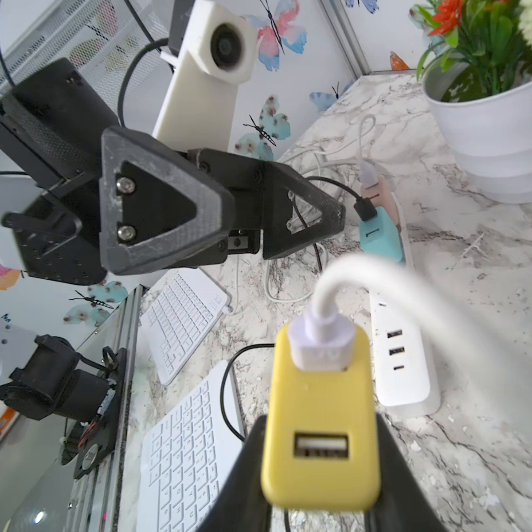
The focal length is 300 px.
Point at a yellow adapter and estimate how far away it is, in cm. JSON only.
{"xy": [304, 466], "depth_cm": 6.0}
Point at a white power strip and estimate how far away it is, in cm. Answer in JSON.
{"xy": [404, 370], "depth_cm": 22.1}
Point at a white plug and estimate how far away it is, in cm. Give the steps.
Pixel: (310, 340)
Edge pixels: (288, 338), (354, 338)
Size in the image = 354 - 288 = 66 px
True size ≈ 1.5 cm
Distance from the camera = focal length · true size / size in the image = 300 · 1.5 / 66 = 6.8 cm
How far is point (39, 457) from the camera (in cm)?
53.0
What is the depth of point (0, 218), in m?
0.21
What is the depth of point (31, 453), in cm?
55.6
